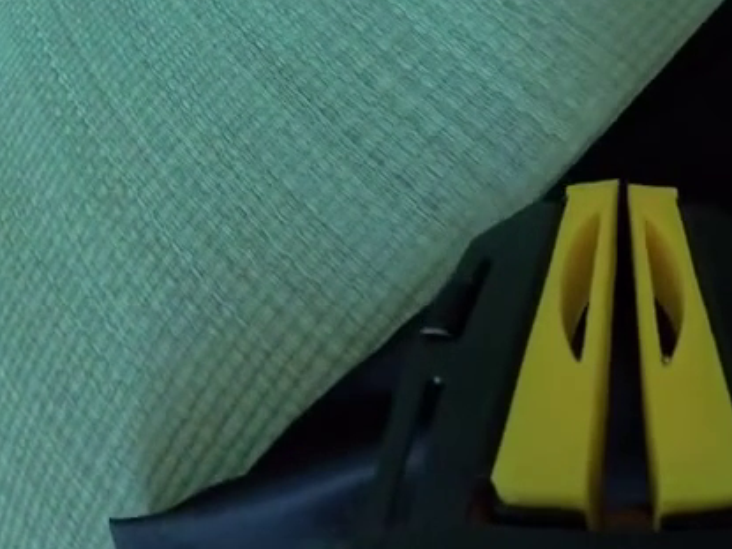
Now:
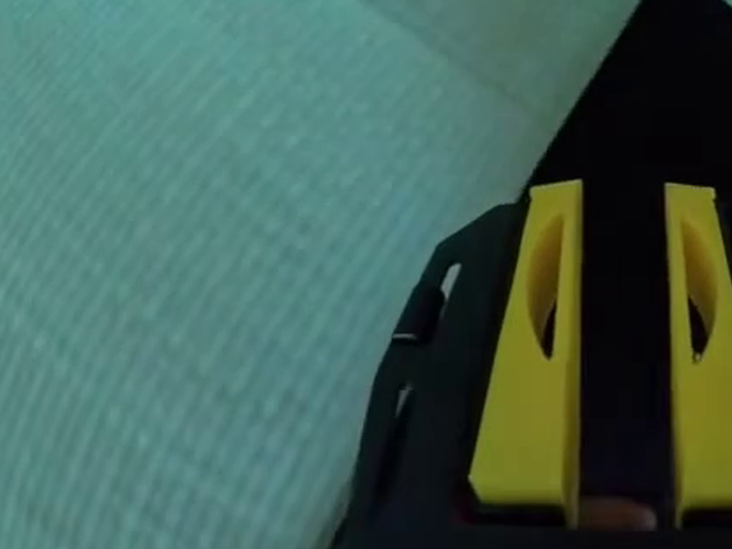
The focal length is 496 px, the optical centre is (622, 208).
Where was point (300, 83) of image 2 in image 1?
out of view
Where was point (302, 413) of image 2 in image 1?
[568, 91]
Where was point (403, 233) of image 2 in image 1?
out of view
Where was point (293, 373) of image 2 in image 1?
[565, 58]
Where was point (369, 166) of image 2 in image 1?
out of view
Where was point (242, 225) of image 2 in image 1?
out of view
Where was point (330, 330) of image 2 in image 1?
[600, 32]
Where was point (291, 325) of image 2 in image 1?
[567, 23]
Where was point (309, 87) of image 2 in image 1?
out of view
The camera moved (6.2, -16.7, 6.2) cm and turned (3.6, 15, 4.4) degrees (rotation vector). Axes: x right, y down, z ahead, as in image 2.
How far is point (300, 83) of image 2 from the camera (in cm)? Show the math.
Match in image 1: out of view, so can't triangulate
Depth: about 28.7 cm
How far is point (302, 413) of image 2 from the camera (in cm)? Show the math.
Match in image 1: (568, 91)
Lens distortion: too large to triangulate
Depth: about 23.5 cm
